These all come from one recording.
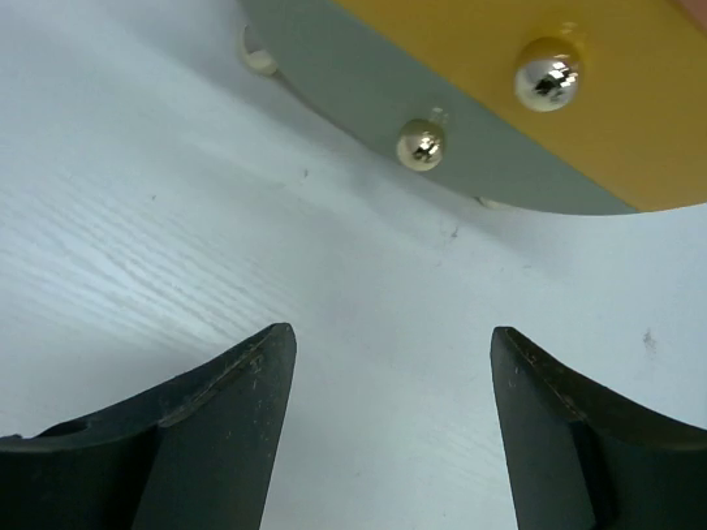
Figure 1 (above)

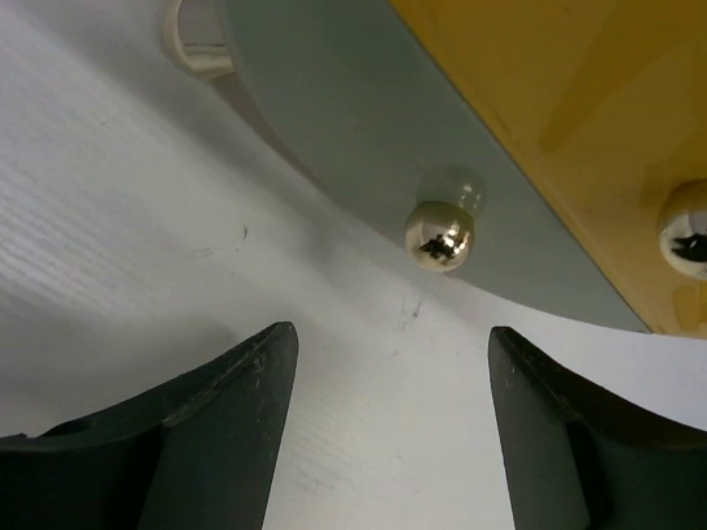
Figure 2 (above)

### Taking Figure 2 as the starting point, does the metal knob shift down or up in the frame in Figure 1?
up

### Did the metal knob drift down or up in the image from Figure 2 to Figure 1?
up

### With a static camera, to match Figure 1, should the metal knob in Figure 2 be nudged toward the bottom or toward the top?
toward the top

